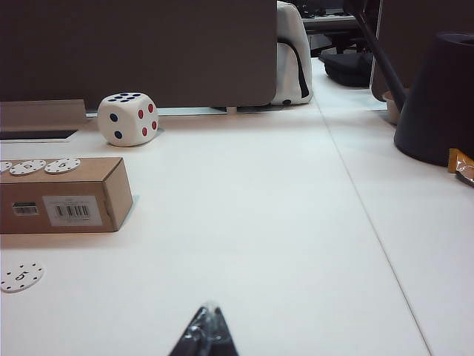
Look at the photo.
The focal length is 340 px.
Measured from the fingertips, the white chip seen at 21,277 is 32 cm away.
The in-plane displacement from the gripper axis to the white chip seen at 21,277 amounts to 21 cm left and 17 cm down.
